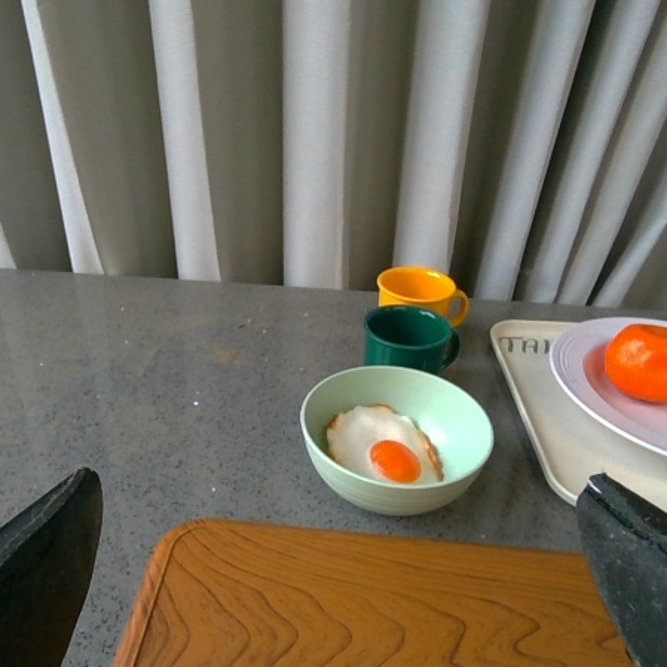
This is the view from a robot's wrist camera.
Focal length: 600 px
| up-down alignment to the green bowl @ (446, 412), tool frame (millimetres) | 181 down |
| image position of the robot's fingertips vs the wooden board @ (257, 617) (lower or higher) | higher |
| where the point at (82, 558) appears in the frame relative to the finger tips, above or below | below |
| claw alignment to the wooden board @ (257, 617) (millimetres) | 21 left; 210 down |
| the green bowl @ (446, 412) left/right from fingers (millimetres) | 114 right |
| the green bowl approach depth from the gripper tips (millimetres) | 286 |
